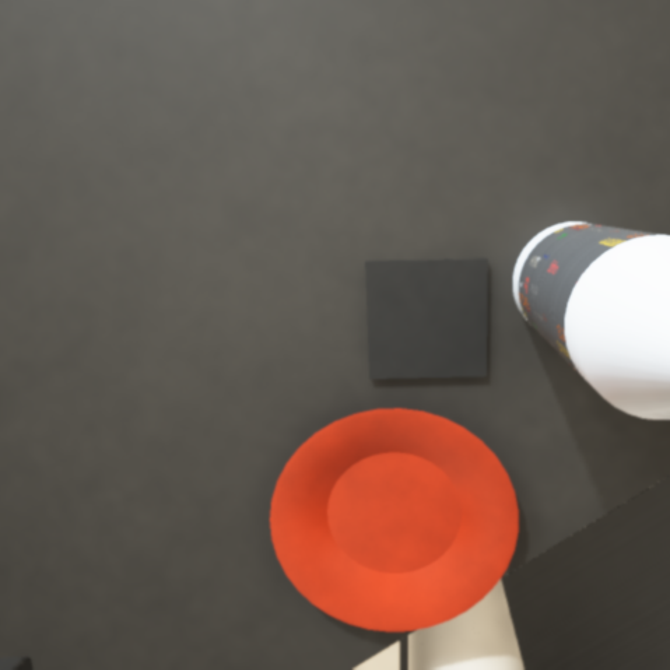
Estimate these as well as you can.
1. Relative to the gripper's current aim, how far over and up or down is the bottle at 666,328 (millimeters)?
right 86 millimeters / up 31 millimeters
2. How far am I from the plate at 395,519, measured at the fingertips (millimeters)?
275 millimeters
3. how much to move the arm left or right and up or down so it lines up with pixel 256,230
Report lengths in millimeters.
left 76 millimeters / up 50 millimeters
